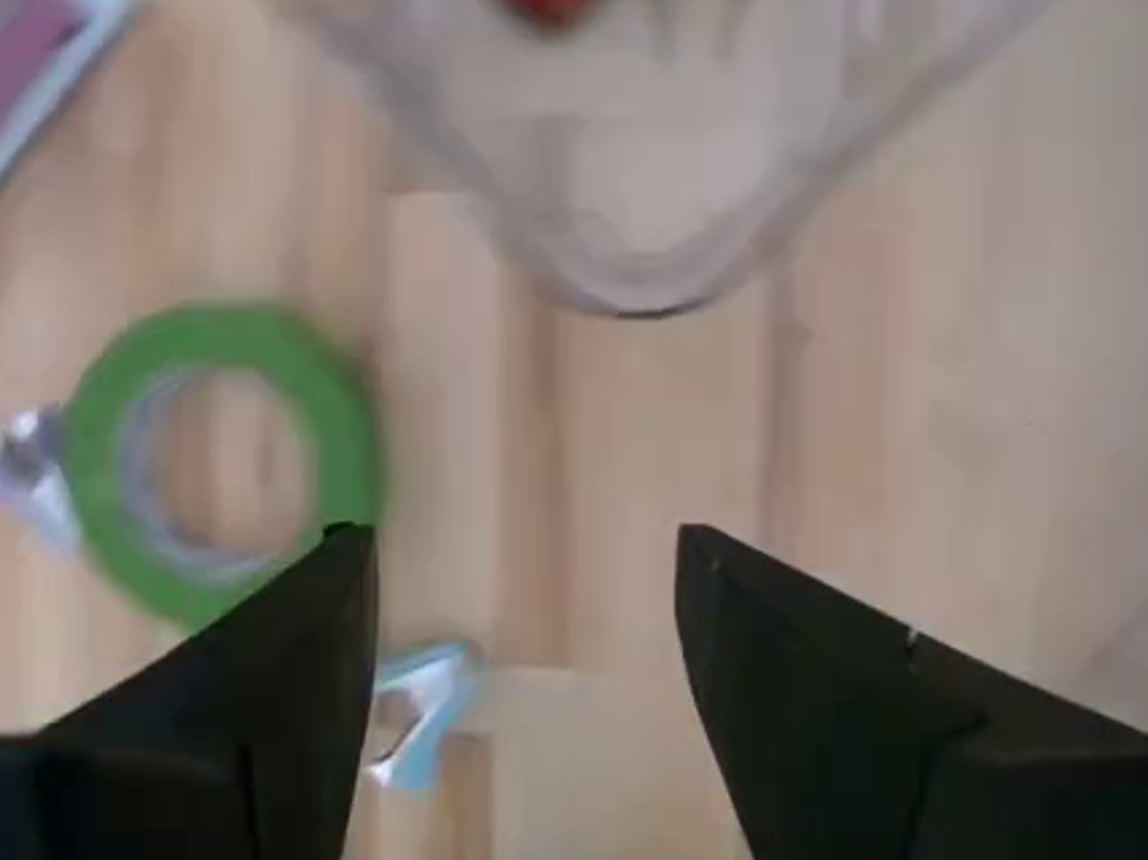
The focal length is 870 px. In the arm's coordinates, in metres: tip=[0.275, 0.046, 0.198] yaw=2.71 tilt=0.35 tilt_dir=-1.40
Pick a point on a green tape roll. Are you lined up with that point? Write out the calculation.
Green tape roll: at (181, 576)
Where the gripper would land: (604, 437)
Gap right in the image: about -0.154 m
Gap up in the image: about -0.052 m
Image right, in the arm's axes = (cos(yaw), sin(yaw)) = (cos(2.71), sin(2.71)) = (-0.908, 0.418)
Image up, in the arm's axes = (-sin(yaw), cos(yaw)) = (-0.418, -0.908)
Move = gap right * image right + gap up * image up = -0.154 * (-0.908, 0.418) + (-0.052) * (-0.418, -0.908) = (0.162, -0.017) m
Goal = tip + move = (0.275, 0.046) + (0.162, -0.017) = (0.437, 0.029) m
Distance to move = sqrt(0.162^2 + (-0.017)^2) = 0.163 m
Lined up (within 0.02 m)? 0.163 >= 0.02, so no
